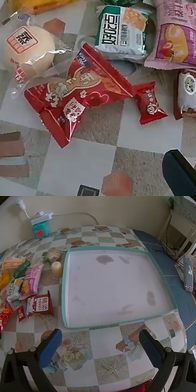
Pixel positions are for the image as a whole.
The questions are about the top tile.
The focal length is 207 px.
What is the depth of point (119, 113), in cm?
21.2
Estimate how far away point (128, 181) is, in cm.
18.5
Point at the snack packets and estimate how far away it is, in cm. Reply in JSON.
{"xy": [108, 49], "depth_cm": 21.5}
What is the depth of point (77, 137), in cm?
20.9
